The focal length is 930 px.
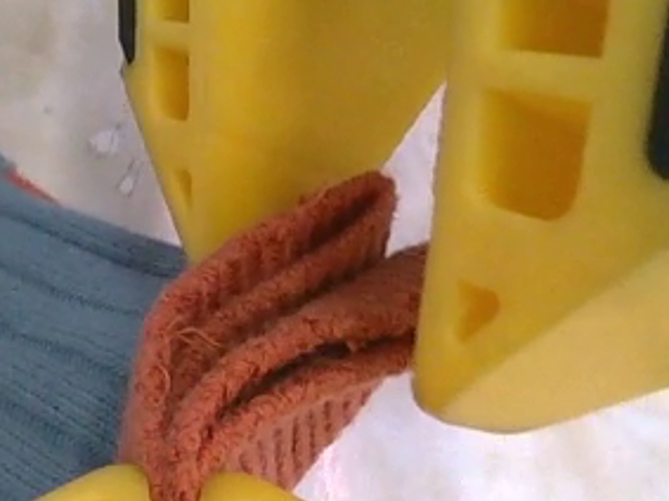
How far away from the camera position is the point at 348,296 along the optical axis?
0.108 m

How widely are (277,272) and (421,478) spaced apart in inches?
3.28

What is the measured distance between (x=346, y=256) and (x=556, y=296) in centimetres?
4.1

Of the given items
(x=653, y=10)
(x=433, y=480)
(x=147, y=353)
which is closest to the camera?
(x=653, y=10)

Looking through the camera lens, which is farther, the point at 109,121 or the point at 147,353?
the point at 109,121

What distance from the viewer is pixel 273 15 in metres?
0.121

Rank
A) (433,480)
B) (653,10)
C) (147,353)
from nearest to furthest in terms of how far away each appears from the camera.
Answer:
(653,10), (147,353), (433,480)

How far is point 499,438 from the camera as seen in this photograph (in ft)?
0.638

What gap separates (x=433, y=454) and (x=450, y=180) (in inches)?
4.37

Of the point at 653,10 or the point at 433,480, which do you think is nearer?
the point at 653,10

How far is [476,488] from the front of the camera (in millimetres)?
186

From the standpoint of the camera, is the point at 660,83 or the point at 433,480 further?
the point at 433,480

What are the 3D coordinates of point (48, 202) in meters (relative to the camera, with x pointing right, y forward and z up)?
(-0.054, 0.171, 0.009)

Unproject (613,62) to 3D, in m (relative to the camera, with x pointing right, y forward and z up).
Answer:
(0.020, 0.070, 0.014)

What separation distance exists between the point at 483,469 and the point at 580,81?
0.423 feet

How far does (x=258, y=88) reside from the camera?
122 millimetres

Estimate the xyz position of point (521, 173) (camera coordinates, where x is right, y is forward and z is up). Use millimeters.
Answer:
(16, 84, 7)

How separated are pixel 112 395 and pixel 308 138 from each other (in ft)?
0.185

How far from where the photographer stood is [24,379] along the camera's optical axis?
5.92 inches

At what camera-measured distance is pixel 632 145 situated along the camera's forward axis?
0.070 meters

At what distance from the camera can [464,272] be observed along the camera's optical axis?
0.085 meters

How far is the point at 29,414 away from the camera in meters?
0.148

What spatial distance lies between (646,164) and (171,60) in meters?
0.076
